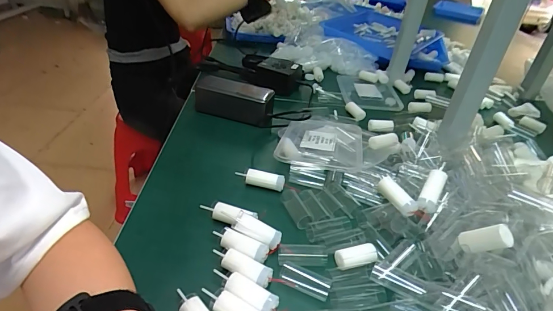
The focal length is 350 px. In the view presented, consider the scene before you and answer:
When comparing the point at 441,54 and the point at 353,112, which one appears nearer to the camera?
the point at 353,112

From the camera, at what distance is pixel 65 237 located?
0.283m

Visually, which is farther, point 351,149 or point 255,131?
point 255,131

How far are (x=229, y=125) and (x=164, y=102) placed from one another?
454 mm

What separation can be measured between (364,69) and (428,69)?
0.214 m

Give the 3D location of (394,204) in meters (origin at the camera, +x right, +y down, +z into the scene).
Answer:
(0.133, 0.055, 0.391)

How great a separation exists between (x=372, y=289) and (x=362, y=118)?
386 mm

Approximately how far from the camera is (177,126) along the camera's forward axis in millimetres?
583

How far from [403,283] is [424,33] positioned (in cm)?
90.5

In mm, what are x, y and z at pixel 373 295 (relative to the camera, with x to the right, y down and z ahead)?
(91, 131, 324)

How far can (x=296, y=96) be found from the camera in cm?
70.2

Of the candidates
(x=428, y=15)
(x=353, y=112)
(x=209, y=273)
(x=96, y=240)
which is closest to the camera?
(x=96, y=240)

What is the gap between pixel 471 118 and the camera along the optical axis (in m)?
0.536

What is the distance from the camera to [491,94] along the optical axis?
0.799 meters

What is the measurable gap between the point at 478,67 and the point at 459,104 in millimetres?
61

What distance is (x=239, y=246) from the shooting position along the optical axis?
0.354 meters

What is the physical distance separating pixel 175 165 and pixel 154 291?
0.209m

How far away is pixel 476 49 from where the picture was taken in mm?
475

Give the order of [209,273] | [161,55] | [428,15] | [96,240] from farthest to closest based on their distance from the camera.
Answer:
[428,15] → [161,55] → [209,273] → [96,240]

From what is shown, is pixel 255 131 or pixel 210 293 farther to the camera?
pixel 255 131

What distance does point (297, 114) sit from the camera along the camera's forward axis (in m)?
0.586

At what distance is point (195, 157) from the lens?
51.4 cm

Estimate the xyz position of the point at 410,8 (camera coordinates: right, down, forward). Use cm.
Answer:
(28.7, -31.4, 74.3)
